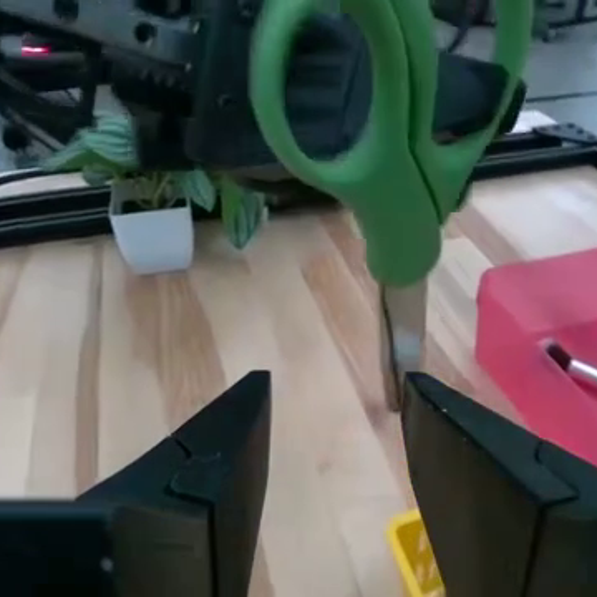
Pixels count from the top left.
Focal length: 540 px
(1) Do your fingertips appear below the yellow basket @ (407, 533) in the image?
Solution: No
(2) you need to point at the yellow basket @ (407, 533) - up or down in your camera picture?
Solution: Down
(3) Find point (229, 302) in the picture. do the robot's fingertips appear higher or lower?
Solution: Lower
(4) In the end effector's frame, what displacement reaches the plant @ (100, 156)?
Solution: Left by 15.8 centimeters, up by 1.3 centimeters, forward by 33.6 centimeters
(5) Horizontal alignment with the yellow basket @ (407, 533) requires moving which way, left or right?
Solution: Right
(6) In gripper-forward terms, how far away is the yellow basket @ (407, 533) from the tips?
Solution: About 10.0 centimeters
